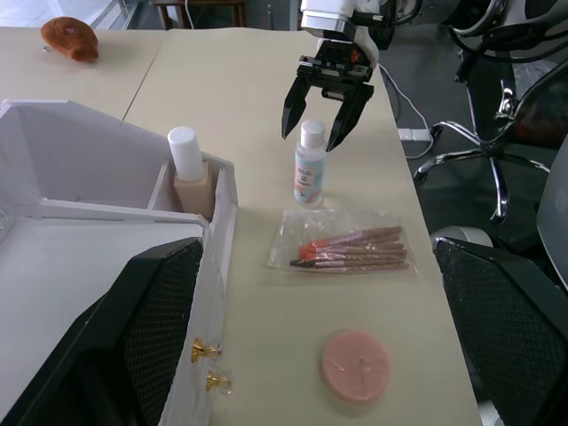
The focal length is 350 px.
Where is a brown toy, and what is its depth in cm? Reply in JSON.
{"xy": [69, 35], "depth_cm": 56.4}
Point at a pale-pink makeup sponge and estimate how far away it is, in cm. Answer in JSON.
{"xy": [356, 364], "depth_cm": 28.0}
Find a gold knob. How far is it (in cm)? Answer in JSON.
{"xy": [200, 350], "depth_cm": 20.5}
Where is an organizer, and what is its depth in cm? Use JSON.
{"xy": [66, 190], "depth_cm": 32.4}
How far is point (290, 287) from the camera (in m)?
0.335
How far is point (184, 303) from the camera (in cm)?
8.8
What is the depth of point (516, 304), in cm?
6.7
